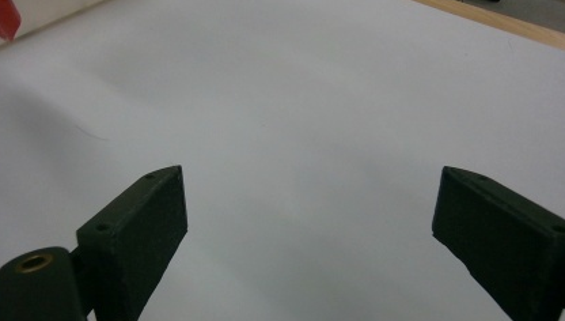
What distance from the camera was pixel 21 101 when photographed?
0.214m

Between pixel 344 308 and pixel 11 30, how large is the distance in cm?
20.5

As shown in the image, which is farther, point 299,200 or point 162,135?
point 162,135

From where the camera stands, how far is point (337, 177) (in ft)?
0.613

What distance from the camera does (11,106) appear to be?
0.210m

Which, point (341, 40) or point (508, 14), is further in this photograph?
point (508, 14)

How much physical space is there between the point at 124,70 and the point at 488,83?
0.306 metres

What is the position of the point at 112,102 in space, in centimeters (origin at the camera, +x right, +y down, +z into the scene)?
(-12.6, -4.3, 21.7)

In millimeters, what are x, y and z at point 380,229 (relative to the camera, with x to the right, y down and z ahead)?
(56, 39, 167)

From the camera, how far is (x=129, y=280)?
0.065 meters

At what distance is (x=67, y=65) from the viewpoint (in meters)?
0.240

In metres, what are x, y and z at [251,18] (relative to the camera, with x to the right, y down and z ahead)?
(-0.031, -0.142, 0.295)

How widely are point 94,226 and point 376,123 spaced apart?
19.3cm

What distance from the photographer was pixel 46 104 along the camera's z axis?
21.4cm

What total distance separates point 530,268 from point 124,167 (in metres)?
0.195

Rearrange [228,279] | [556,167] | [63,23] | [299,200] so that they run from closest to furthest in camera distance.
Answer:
[228,279] → [299,200] → [556,167] → [63,23]

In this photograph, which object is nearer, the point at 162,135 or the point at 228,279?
the point at 228,279

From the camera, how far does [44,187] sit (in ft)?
0.568

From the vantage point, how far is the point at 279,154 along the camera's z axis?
195 mm

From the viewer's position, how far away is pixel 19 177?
17.6 centimetres

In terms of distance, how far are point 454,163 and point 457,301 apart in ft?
0.295

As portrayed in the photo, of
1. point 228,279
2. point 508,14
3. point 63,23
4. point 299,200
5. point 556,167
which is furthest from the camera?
point 508,14

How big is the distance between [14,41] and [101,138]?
15.4 cm
